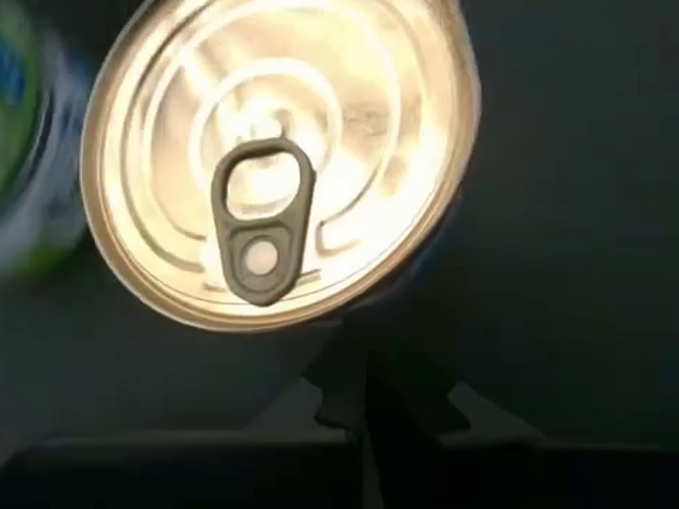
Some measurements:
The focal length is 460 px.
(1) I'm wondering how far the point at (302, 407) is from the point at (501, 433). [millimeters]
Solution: 26 millimeters
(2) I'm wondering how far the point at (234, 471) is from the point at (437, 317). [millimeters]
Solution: 92 millimeters
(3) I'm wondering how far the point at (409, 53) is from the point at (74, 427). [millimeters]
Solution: 147 millimeters
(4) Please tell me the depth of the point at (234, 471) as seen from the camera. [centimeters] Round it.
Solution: 3 centimeters
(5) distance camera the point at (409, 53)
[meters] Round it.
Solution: 0.09 meters
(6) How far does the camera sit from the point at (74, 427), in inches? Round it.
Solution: 6 inches
